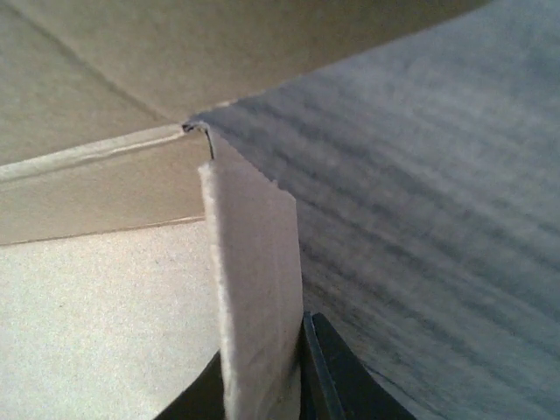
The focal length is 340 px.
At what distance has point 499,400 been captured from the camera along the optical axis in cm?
10.6

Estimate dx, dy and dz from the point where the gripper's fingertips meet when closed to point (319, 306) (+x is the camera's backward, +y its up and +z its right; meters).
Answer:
(-0.023, 0.001, 0.013)

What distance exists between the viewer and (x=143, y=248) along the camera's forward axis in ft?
0.34

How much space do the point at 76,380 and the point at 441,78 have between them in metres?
0.16

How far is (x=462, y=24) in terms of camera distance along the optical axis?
4.55 inches

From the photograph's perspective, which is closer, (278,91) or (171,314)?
(171,314)

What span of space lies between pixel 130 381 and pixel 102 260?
0.129 feet

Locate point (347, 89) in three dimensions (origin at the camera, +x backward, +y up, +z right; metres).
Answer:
(-0.122, 0.043, 0.025)

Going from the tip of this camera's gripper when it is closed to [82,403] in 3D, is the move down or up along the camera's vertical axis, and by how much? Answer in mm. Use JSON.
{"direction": "down", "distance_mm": 30}

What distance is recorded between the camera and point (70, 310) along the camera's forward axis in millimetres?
112

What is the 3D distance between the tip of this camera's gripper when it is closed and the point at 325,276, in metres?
0.03

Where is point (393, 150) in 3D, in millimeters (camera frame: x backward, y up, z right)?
(-117, 20, 40)

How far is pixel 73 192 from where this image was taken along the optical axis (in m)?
0.07

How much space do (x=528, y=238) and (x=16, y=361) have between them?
181 mm

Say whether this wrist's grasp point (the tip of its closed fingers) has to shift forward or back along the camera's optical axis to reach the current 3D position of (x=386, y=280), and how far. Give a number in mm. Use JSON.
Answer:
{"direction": "forward", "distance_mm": 20}

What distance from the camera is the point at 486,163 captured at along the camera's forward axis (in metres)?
0.11

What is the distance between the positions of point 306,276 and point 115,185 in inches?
2.85

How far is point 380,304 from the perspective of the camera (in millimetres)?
115

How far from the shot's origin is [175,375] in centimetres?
10.2

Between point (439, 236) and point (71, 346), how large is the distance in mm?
128

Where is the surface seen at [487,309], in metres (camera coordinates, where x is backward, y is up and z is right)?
(-0.108, -0.032, 0.067)

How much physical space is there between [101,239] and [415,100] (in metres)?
0.11

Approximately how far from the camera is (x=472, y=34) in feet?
0.38
